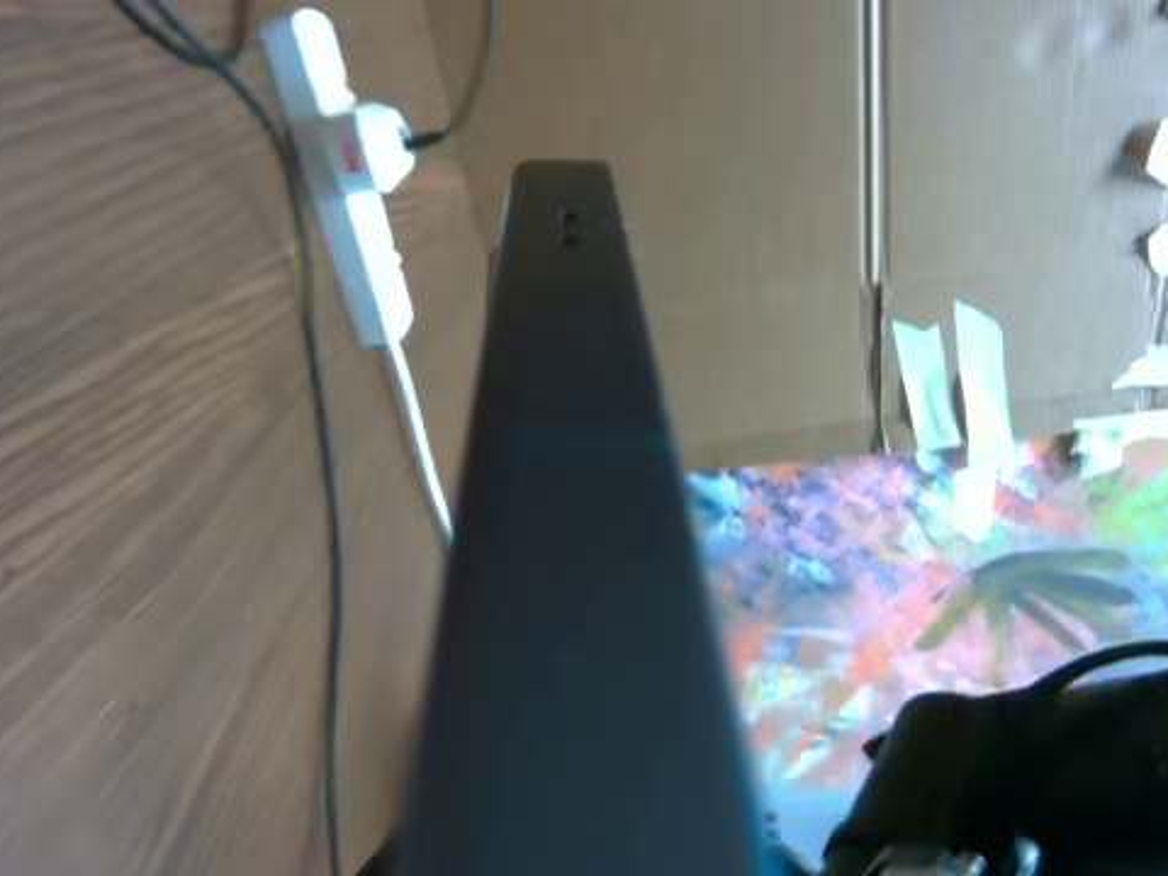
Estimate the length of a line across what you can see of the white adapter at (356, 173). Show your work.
Physical size ≈ 7.0 cm
Edge pixels: (308, 188), (415, 157)
Size in pixels = √((415 - 308)² + (188 - 157)²) = 111 px
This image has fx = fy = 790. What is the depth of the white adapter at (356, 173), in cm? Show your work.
Depth = focal length · physical size / size in pixels = 790 · 7.0 / 111 = 49.8 cm
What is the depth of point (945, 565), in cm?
107.4
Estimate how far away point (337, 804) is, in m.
0.074
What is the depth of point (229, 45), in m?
0.422
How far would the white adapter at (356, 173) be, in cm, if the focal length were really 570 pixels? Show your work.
Depth = focal length · physical size / size in pixels = 570 · 7.0 / 111 = 35.9 cm
